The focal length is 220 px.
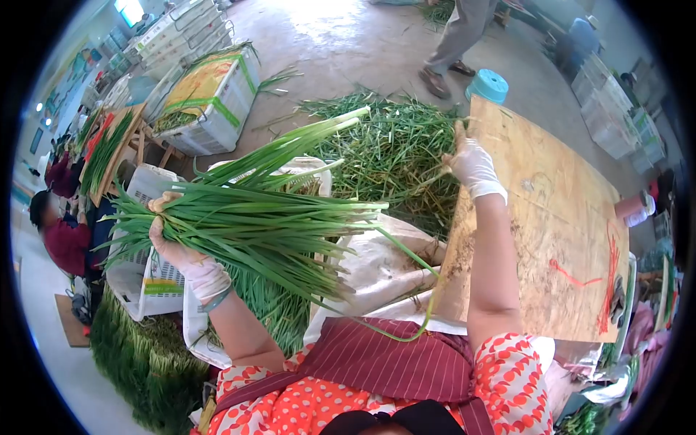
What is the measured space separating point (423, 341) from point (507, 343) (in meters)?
0.11

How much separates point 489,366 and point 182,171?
1579 mm

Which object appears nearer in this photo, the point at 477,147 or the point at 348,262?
the point at 477,147

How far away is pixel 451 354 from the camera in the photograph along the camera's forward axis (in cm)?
21.5

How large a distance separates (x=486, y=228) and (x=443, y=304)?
183 mm

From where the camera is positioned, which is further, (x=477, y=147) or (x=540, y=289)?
(x=540, y=289)

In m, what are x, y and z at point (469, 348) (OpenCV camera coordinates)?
(0.152, 0.169, 0.218)

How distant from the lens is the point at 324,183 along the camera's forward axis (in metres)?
0.61

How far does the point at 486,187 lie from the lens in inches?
10.57

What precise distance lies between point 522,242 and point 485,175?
9.81 inches

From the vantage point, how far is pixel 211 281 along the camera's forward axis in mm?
259

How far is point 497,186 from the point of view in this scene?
0.27 metres

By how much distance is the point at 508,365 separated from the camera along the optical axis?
0.501ft

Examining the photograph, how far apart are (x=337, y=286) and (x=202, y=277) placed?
0.20 meters

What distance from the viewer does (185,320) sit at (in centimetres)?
52.2

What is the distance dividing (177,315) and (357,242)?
3.854ft

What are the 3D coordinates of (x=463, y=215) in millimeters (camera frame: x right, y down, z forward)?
(230, -3, 413)

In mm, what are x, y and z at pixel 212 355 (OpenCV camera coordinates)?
(-445, 447, 506)

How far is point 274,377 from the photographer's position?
0.20 metres

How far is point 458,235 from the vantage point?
0.40 m
